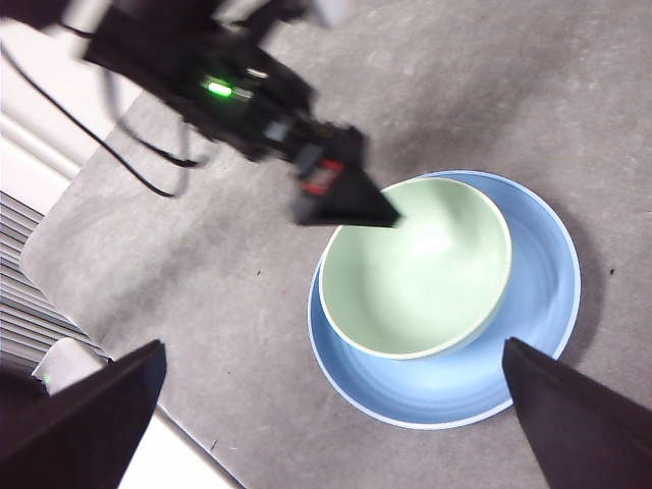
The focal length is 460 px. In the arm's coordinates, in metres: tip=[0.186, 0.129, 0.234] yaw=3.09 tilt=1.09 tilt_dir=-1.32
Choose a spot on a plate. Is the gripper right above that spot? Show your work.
Plate: at (543, 295)
Going straight down, the gripper lands at: (515, 482)
Gap right in the picture ≈ 0.045 m
Gap up in the picture ≈ 0.110 m
Picture right, in the arm's axes = (cos(yaw), sin(yaw)) = (cos(3.09), sin(3.09)) = (-0.999, 0.052)
Picture up, in the arm's axes = (-sin(yaw), cos(yaw)) = (-0.052, -0.999)
Move = gap right × picture right + gap up × picture up = 0.045 × (-0.999, 0.052) + 0.110 × (-0.052, -0.999) = (-0.051, -0.108) m
Target = tip + move = (0.186, 0.129) + (-0.051, -0.108) = (0.135, 0.021) m
Distance to move = √((-0.051)² + (-0.108)²) = 0.119 m
Lined up (within 0.02 m)? 0.119 ≥ 0.02, so no
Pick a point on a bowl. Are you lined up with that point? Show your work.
Bowl: at (418, 265)
Going straight down, the gripper lands at: (515, 482)
Gap right in the picture ≈ -0.036 m
Gap up in the picture ≈ 0.156 m
Picture right, in the arm's axes = (cos(yaw), sin(yaw)) = (cos(3.09), sin(3.09)) = (-0.999, 0.052)
Picture up, in the arm's axes = (-sin(yaw), cos(yaw)) = (-0.052, -0.999)
Move = gap right × picture right + gap up × picture up = -0.036 × (-0.999, 0.052) + 0.156 × (-0.052, -0.999) = (0.028, -0.158) m
Target = tip + move = (0.186, 0.129) + (0.028, -0.158) = (0.214, -0.029) m
Distance to move = √(0.028² + (-0.158)²) = 0.160 m
Lined up (within 0.02 m)? 0.160 ≥ 0.02, so no
